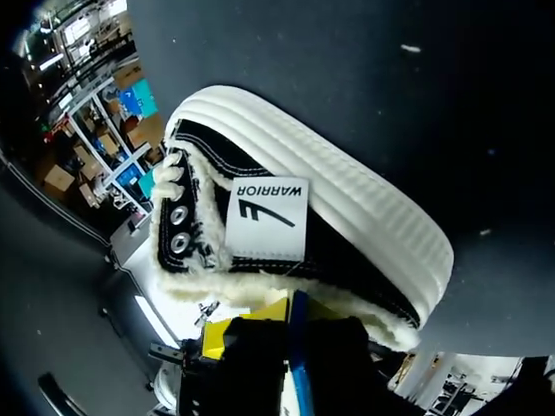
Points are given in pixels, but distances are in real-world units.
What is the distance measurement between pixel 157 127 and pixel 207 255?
5.472ft

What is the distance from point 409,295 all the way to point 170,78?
0.32m

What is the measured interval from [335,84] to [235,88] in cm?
7.8

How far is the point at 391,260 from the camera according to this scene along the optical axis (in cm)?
7.1

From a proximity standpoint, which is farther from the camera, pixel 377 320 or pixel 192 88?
pixel 192 88

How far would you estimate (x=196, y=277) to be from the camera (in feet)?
0.25

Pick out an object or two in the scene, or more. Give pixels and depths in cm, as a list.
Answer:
- desk (409,62): 4.6 cm
- shoe (359,222): 7.7 cm

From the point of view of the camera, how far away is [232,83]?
13.0cm

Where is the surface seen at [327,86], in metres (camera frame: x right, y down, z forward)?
(0.021, -0.054, 0.079)

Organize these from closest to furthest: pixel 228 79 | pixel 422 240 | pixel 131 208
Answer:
pixel 422 240 → pixel 228 79 → pixel 131 208

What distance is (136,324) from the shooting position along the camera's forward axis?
2.64 m

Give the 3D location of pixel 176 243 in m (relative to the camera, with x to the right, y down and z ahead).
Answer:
(-0.049, 0.017, 0.092)

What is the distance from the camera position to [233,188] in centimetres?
9.5

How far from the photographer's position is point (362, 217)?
0.08 metres

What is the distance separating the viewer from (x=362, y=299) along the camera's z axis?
0.07m

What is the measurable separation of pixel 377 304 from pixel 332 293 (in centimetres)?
1.9

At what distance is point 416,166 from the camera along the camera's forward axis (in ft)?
0.23

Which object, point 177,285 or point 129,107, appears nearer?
point 177,285
